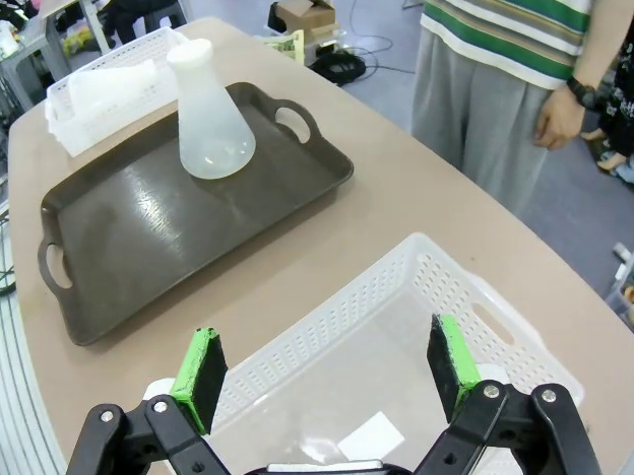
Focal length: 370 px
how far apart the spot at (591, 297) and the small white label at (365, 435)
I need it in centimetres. Roughly 31.0 centimetres in a straight line.
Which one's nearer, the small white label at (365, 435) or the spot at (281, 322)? The nearer one is the small white label at (365, 435).
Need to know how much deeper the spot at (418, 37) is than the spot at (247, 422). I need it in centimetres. I'd say 216.7 centimetres.
